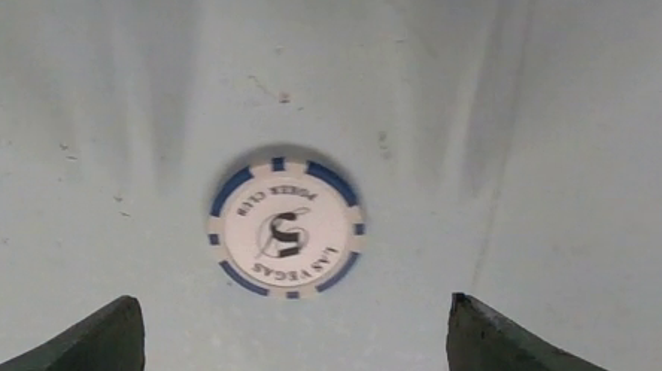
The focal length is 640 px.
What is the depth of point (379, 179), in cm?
16.1
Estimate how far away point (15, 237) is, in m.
0.171
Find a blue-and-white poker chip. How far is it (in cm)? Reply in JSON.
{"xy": [285, 215], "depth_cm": 16.6}
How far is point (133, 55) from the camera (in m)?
0.148
